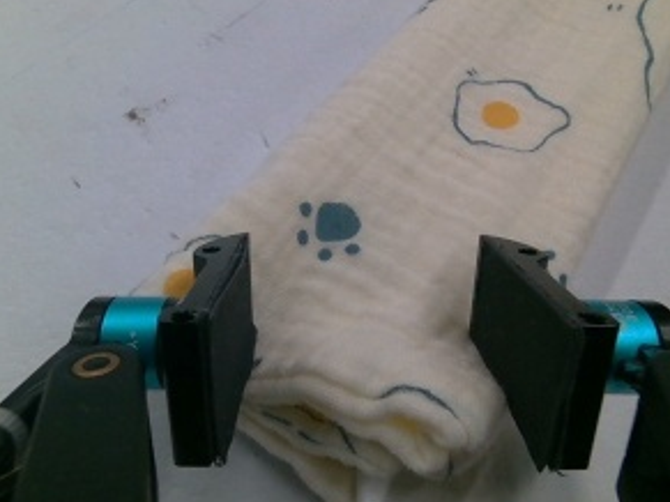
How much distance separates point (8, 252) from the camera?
0.120m

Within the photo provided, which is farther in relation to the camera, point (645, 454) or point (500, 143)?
point (500, 143)

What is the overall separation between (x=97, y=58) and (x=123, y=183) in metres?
0.051

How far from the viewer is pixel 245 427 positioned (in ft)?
0.293

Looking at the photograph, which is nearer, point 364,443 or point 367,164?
point 364,443

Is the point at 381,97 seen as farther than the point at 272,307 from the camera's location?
Yes

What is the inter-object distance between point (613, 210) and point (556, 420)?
0.090 meters

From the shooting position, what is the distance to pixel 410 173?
125 millimetres

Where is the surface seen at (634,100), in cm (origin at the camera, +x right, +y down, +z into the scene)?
(9.0, -4.5, 15.3)

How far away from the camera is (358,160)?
0.123 meters

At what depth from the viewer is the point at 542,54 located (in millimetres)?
165

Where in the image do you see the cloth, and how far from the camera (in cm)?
(404, 275), 10.2 cm

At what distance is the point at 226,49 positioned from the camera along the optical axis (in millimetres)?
162

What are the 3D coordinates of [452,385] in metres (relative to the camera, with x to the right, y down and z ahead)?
(0.020, 0.023, 0.085)

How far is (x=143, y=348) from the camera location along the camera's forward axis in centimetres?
7.3

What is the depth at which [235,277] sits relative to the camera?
0.264 feet

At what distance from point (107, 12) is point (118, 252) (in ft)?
0.314

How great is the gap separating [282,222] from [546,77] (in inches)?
4.13
